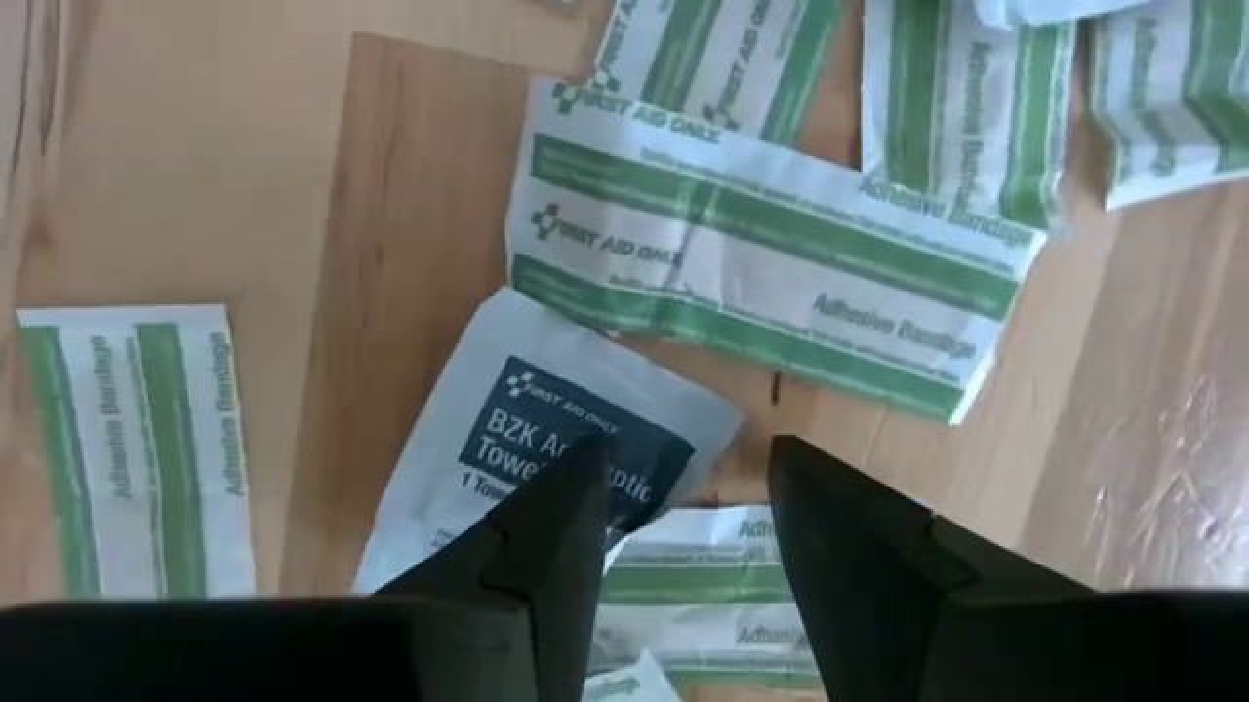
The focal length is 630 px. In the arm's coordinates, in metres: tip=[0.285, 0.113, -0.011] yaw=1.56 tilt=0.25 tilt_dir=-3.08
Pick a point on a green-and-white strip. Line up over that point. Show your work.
Green-and-white strip: at (131, 363)
Going straight down, the gripper lands at: (697, 455)
Error right in the picture ≈ -0.096 m
Error up in the picture ≈ 0.016 m
Picture right, in the arm's axes = (cos(yaw), sin(yaw)) = (cos(1.56), sin(1.56)) = (0.011, 1.000)
Picture up, in the arm's axes = (-sin(yaw), cos(yaw)) = (-1.000, 0.011)
Move = error right * picture right + error up * picture up = -0.096 * (0.011, 1.000) + 0.016 * (-1.000, 0.011) = (-0.017, -0.096) m
Target = tip + move = (0.285, 0.113) + (-0.017, -0.096) = (0.268, 0.017) m
Length of the move = sqrt((-0.017)^2 + (-0.096)^2) = 0.097 m
Lined up to begin with (within 0.02 m)? 0.097 >= 0.02, so no
